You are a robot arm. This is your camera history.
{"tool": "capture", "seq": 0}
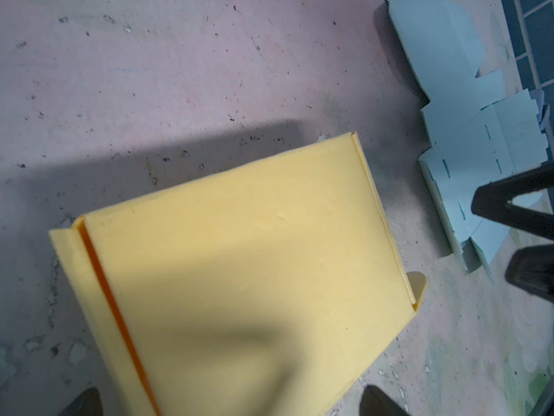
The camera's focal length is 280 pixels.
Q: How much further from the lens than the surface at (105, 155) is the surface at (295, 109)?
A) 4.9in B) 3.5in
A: B
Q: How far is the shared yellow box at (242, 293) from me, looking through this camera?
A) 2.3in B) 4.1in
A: B
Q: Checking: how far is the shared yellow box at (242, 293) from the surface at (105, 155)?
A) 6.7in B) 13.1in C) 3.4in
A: C
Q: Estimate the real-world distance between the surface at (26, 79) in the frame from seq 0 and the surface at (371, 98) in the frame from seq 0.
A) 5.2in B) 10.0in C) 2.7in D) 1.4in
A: B
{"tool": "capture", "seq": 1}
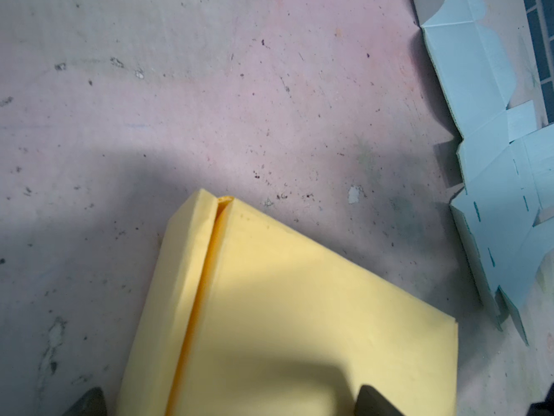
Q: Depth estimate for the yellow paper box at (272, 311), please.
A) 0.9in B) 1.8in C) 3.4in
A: C
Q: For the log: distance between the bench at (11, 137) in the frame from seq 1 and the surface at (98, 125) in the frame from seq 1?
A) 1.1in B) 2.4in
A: A
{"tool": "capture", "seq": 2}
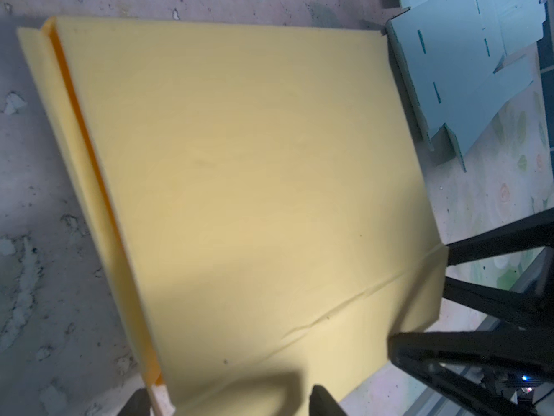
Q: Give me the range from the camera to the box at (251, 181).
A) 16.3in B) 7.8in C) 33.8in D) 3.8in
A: D
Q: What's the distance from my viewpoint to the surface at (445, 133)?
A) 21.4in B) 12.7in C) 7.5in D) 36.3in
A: B
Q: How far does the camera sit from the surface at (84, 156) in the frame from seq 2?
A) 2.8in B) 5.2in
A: A
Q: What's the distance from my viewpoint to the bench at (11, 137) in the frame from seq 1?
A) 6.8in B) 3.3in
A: B
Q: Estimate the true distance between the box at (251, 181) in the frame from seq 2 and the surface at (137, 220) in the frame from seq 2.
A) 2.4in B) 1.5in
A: B
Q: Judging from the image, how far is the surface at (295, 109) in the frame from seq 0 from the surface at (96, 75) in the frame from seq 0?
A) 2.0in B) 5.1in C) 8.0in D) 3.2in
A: B
